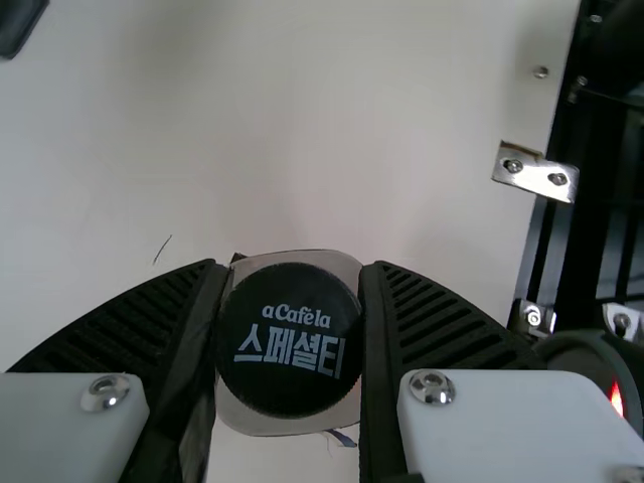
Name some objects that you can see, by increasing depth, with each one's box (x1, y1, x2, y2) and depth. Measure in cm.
- metal bracket: [602, 303, 644, 345]; 29.6 cm
- metal bracket: [507, 300, 556, 340]; 29.9 cm
- black metal frame: [515, 0, 644, 330]; 31.8 cm
- metal bracket: [492, 141, 579, 203]; 33.1 cm

